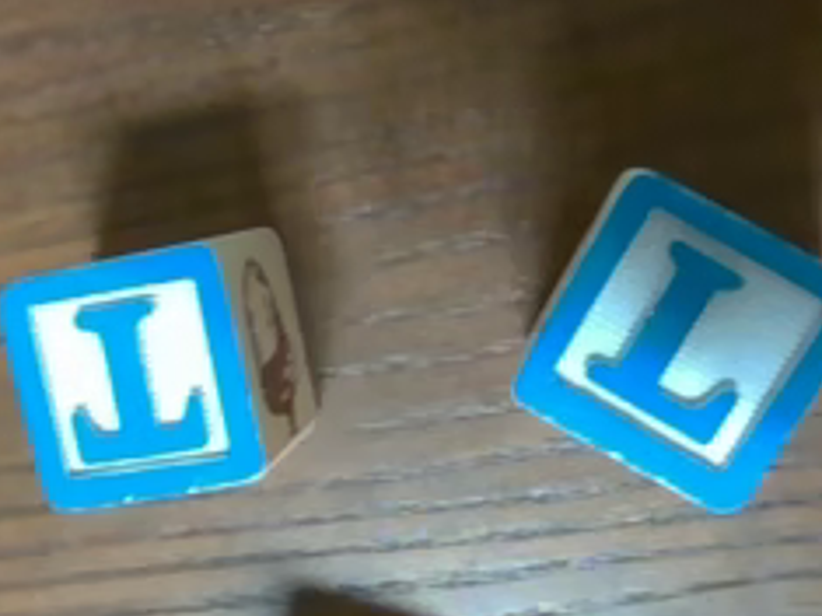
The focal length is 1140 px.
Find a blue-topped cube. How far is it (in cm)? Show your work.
Position in the image: (701, 320)
Edge pixels: (567, 277), (807, 408)
Apparent span = √((807 - 567)² + (408 - 277)²) = 273 px
Actual span ≈ 3.0 cm
Depth = focal length · actual span / apparent span = 1140 · 3.0 / 273 = 12.5 cm
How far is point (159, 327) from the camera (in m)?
0.139
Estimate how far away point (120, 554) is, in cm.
18.0
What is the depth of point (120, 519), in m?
0.179
